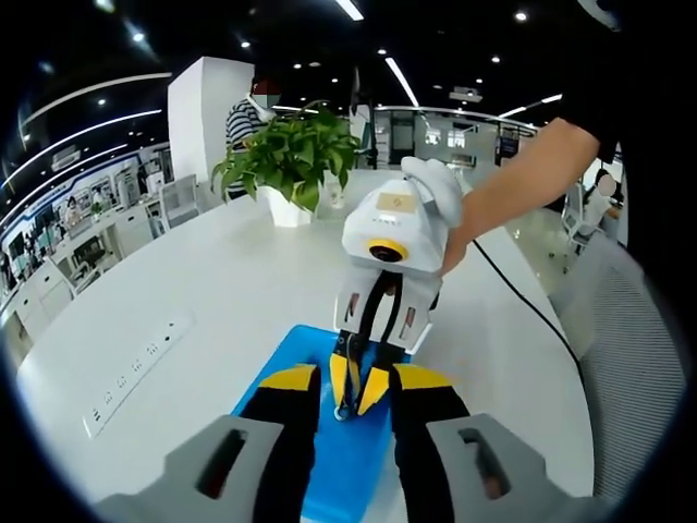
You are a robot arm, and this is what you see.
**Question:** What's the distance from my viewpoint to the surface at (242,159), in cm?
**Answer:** 47.5cm.

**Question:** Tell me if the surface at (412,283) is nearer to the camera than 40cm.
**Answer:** Yes.

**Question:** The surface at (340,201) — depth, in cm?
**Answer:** 75.9cm.

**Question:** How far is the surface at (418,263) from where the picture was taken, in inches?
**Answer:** 6.2in.

